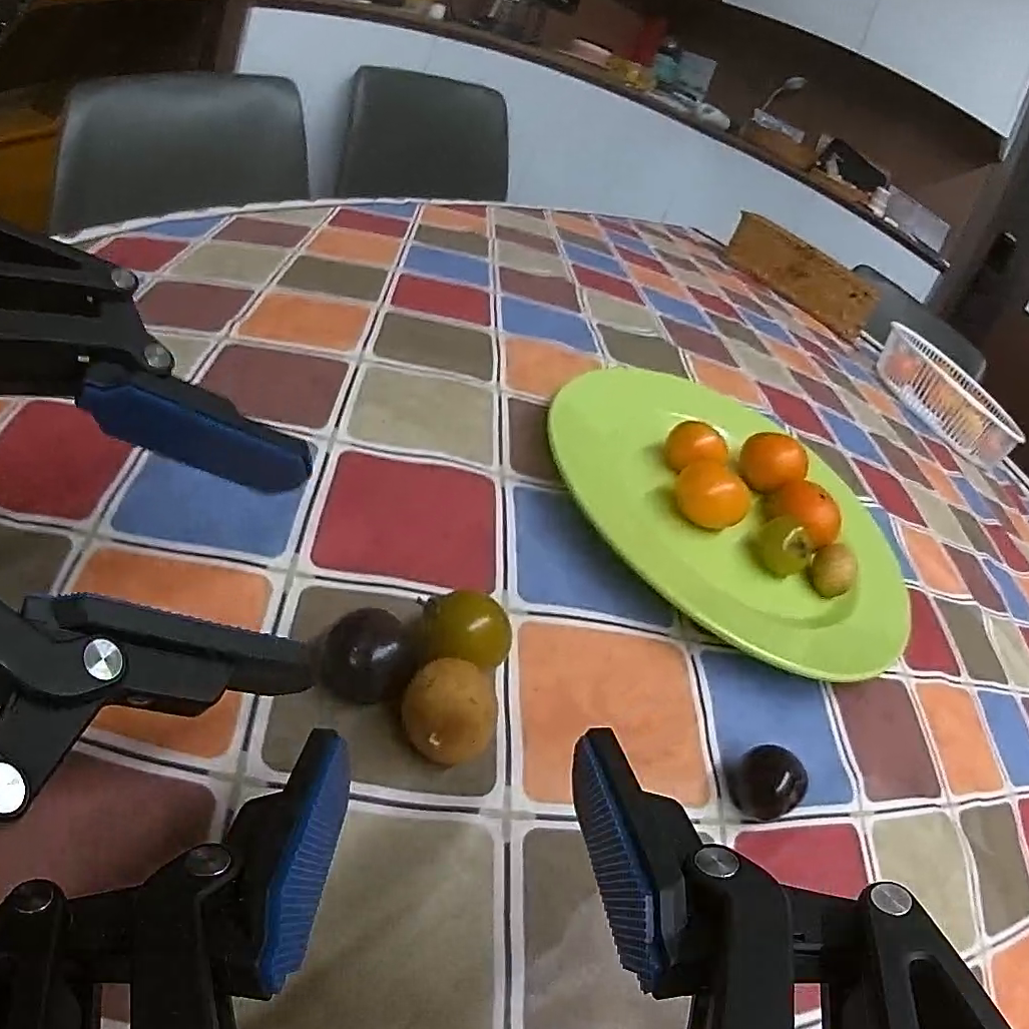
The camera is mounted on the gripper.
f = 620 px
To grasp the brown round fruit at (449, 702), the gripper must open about 0.025m.
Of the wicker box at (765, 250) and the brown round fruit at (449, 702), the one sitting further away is the wicker box.
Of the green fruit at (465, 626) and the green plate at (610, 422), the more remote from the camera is the green plate.
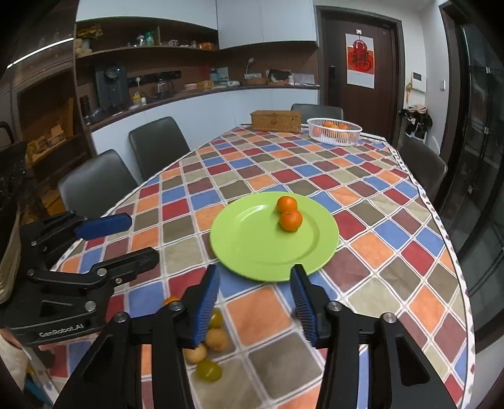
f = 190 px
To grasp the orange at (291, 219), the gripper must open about 0.040m.
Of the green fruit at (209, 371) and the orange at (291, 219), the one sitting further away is the orange.
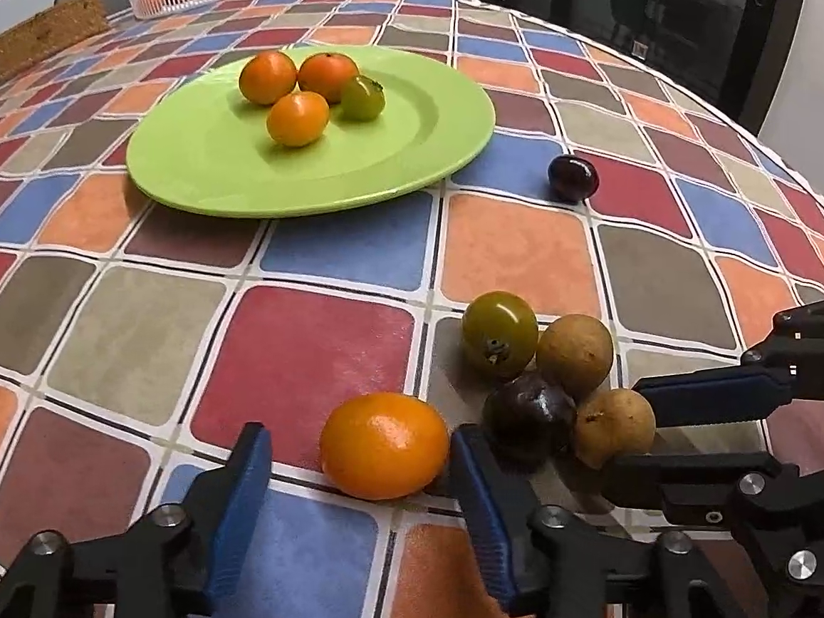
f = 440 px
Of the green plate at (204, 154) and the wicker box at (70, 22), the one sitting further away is the wicker box.
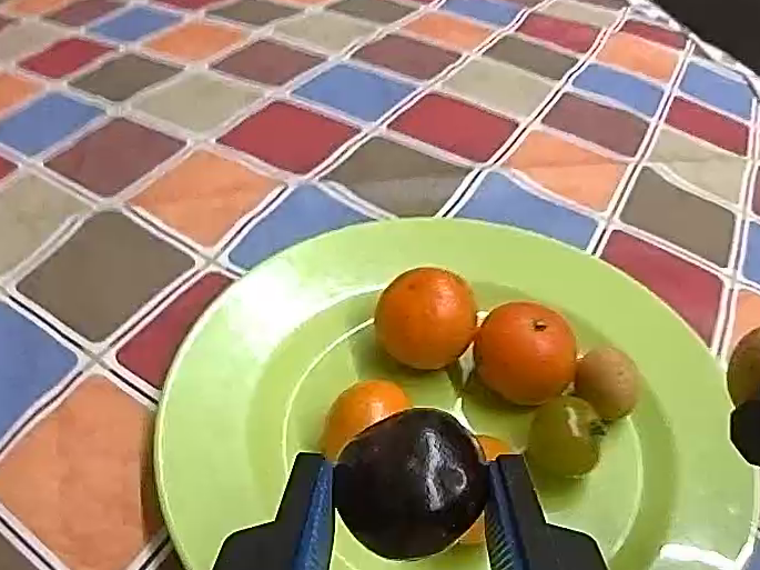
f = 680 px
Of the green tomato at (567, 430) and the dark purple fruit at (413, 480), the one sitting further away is the green tomato.
